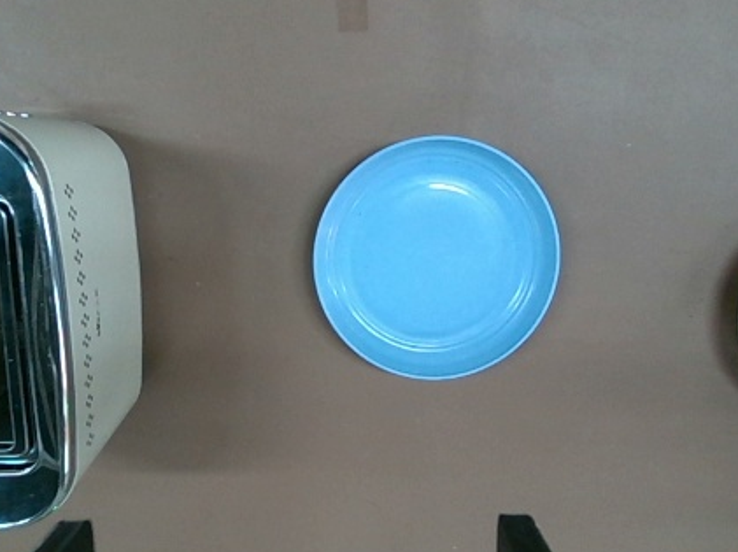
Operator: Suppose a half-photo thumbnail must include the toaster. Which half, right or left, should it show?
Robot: Left
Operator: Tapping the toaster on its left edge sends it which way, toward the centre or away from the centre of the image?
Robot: Toward the centre
